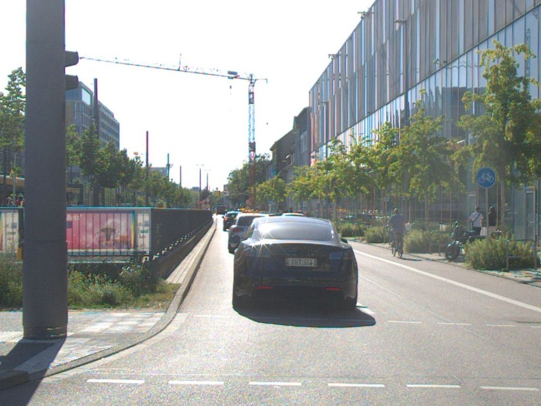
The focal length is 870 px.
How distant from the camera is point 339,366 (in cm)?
864

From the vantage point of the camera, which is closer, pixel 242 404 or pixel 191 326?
pixel 242 404

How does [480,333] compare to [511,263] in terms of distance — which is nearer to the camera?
[480,333]

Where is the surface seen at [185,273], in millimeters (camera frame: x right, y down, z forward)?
(-1926, 1528, 19978)

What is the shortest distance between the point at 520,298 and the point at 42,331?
1070 centimetres

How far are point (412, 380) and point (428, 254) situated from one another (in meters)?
26.9

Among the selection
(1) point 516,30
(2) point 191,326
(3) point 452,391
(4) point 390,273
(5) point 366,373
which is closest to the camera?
(3) point 452,391

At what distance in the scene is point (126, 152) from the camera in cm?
7533

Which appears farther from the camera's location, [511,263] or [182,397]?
[511,263]

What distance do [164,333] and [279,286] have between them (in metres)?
2.24

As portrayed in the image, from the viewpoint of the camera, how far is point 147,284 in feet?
51.5

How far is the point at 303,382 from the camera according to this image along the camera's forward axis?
775 cm

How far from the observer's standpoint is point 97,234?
55.7 ft

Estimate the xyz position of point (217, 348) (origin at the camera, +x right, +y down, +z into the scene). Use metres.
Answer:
(-0.57, 1.52, 9.51)

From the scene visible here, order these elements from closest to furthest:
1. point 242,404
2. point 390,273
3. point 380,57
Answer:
point 242,404, point 390,273, point 380,57

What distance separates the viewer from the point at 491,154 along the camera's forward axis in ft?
81.5

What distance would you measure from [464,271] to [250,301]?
13.7m

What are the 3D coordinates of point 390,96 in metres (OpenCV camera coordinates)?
(8.79, -7.47, 63.60)

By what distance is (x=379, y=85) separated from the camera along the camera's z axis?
221ft

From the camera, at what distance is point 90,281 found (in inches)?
595

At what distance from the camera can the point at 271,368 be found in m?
8.44

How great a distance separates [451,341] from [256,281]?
3132mm

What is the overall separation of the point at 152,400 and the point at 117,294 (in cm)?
749
